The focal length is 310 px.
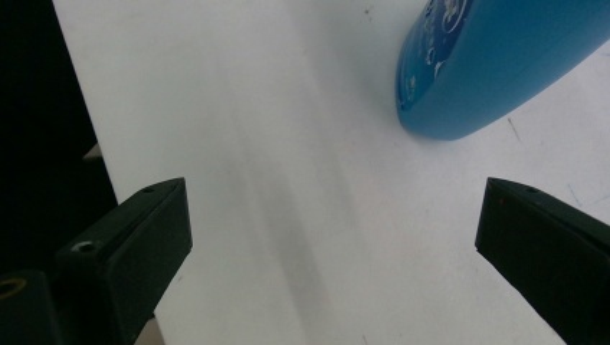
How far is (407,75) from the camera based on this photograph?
16.9cm

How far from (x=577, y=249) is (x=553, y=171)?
0.507 ft

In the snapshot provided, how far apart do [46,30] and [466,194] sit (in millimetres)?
440

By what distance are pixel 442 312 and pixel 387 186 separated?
77 millimetres

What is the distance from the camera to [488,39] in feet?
0.344

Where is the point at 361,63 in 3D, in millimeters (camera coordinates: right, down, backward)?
(36, -68, -197)

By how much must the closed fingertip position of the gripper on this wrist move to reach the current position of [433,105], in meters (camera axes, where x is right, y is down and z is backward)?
(0.053, -0.038, -0.036)

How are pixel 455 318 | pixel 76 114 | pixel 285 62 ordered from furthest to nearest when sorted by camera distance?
1. pixel 76 114
2. pixel 285 62
3. pixel 455 318

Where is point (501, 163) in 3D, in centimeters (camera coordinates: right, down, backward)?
(11.9, -0.5, -18.7)

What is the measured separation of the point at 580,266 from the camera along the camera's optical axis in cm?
6.4

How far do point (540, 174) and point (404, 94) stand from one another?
0.098m

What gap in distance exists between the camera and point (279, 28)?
201 mm

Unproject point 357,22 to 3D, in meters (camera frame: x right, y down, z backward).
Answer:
(0.034, -0.097, -0.202)

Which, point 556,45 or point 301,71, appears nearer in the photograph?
point 556,45

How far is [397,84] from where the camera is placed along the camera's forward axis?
0.186 meters

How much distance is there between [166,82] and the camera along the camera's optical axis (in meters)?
0.196

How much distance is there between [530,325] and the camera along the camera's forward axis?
0.567 feet

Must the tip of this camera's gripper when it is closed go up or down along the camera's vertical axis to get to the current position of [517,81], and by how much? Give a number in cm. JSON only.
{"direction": "up", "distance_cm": 3.9}

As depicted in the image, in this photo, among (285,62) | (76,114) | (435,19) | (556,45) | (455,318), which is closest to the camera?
(556,45)

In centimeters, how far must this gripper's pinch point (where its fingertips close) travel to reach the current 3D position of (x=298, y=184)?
7.4

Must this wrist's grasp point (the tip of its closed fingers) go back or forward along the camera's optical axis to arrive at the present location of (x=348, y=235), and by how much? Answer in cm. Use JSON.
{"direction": "forward", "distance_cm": 6.8}

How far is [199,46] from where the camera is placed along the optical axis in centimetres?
19.9

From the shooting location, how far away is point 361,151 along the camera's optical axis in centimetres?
18.9

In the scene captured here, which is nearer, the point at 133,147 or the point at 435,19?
the point at 435,19

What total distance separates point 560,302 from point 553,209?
21 mm

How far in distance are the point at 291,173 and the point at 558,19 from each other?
5.28 inches
